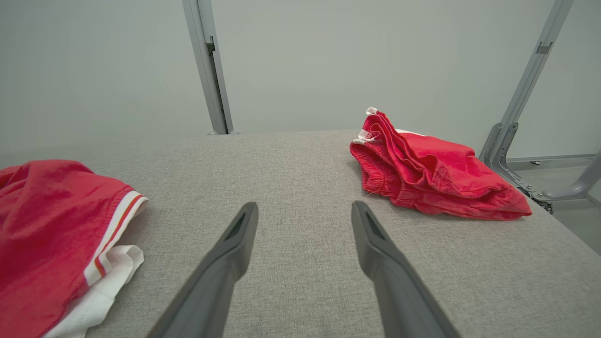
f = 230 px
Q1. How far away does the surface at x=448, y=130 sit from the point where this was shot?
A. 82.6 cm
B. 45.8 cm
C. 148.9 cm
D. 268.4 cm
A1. A

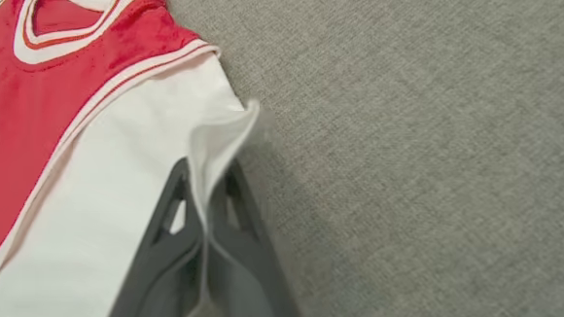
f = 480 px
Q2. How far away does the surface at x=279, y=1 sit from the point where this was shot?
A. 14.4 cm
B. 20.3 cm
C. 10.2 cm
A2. B

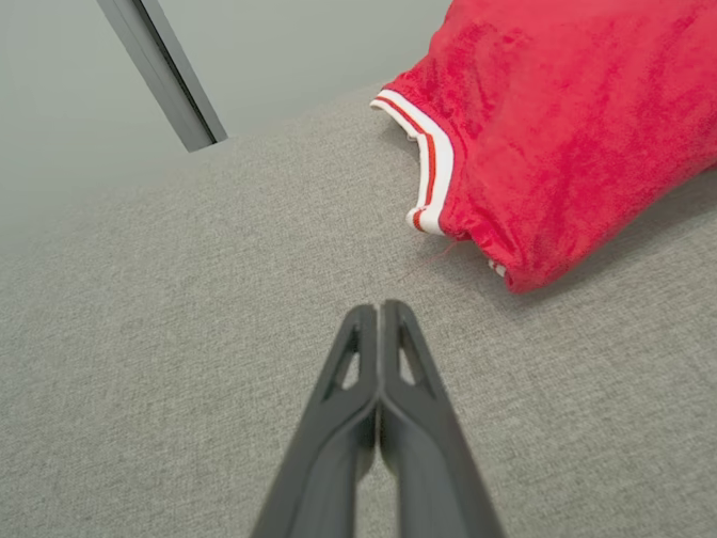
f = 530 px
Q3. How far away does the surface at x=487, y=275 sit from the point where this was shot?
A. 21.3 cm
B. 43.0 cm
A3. A

